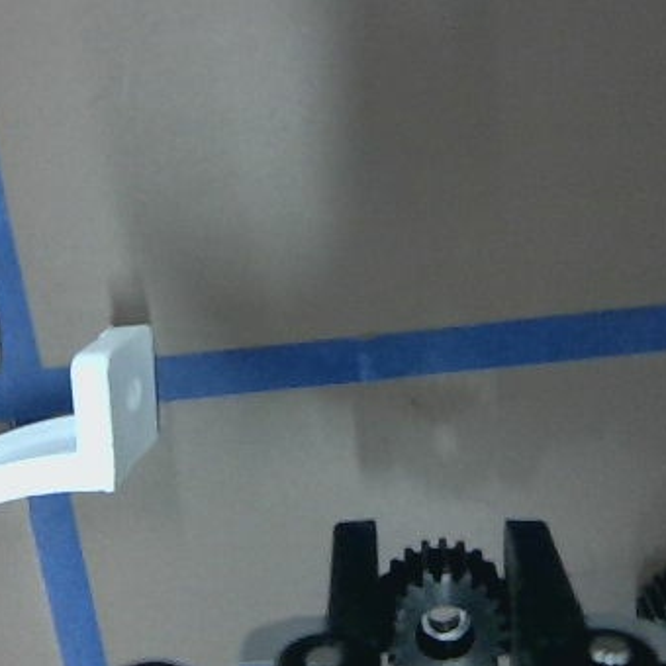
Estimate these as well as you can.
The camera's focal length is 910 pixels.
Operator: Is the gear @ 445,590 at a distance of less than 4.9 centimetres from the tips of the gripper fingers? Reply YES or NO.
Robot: YES
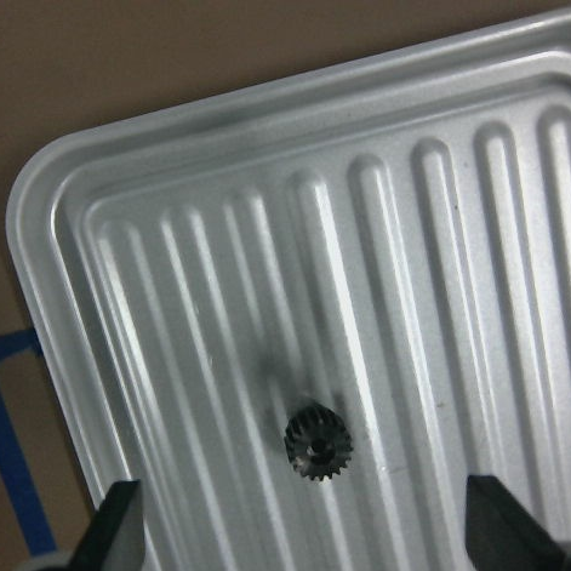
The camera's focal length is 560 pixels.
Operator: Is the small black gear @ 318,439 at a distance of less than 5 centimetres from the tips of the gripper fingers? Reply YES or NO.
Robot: YES
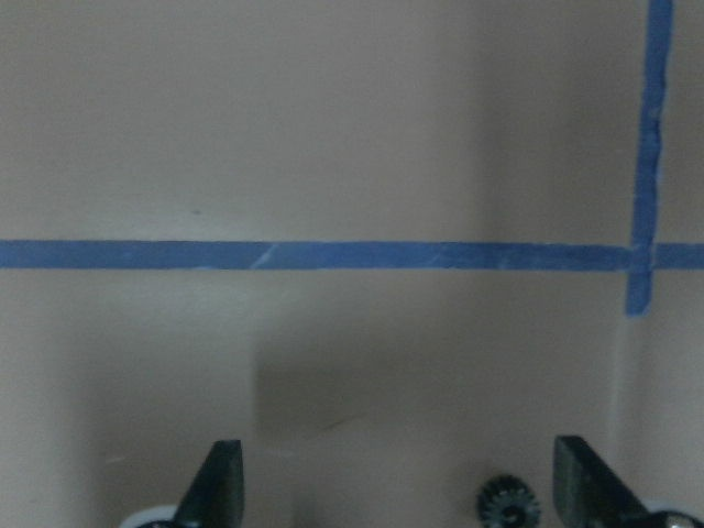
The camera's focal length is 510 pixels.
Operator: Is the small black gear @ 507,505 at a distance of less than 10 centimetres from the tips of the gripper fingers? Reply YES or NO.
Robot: YES
